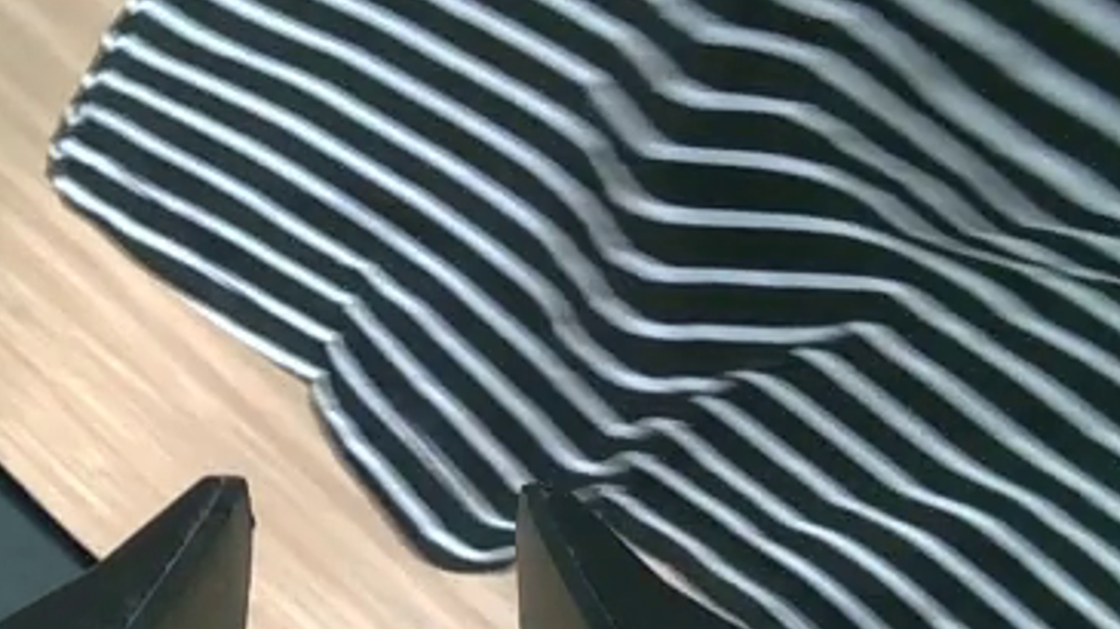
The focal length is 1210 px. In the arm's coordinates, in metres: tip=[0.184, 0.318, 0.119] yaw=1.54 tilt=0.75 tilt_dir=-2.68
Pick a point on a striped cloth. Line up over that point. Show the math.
Striped cloth: at (756, 87)
Where the gripper would land: (571, 357)
Gap right in the picture ≈ 0.034 m
Gap up in the picture ≈ 0.051 m
Picture right, in the arm's axes = (cos(yaw), sin(yaw)) = (cos(1.54), sin(1.54)) = (0.031, 1.000)
Picture up, in the arm's axes = (-sin(yaw), cos(yaw)) = (-1.000, 0.031)
Move = gap right * picture right + gap up * picture up = 0.034 * (0.031, 1.000) + 0.051 * (-1.000, 0.031) = (-0.050, 0.036) m
Goal = tip + move = (0.184, 0.318) + (-0.050, 0.036) = (0.134, 0.354) m
Distance to move = sqrt((-0.050)^2 + 0.036^2) = 0.062 m
Already lined up (within 0.02 m)? 0.062 >= 0.02, so no
